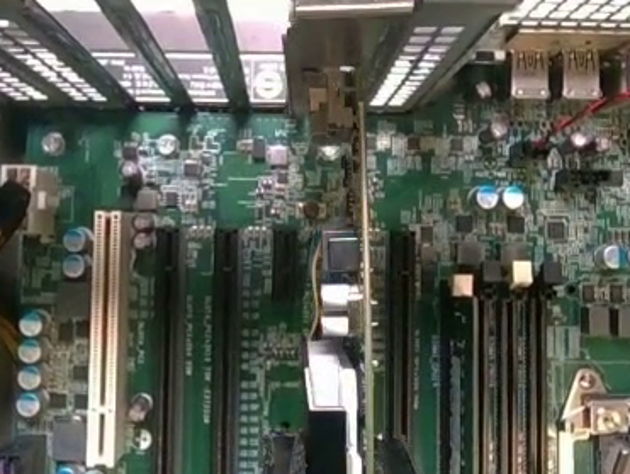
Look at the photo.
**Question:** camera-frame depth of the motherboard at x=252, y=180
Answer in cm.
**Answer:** 24.1

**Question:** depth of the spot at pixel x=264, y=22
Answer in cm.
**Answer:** 15.5

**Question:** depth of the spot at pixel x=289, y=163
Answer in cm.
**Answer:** 24.2

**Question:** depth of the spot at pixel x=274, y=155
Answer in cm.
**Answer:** 24.1

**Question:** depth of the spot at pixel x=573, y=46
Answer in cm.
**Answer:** 22.6

